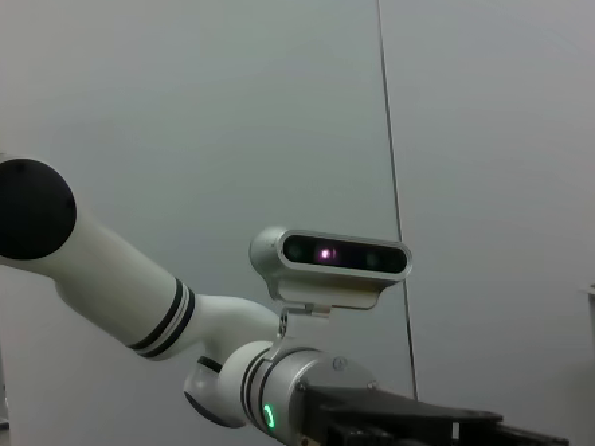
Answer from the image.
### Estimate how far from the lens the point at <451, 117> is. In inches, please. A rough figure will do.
32 inches

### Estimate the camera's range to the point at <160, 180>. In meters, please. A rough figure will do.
0.79 meters

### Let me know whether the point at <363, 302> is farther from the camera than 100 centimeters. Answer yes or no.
No

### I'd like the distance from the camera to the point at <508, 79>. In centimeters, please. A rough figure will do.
81 centimeters

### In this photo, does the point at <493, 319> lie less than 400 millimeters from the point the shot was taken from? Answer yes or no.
No

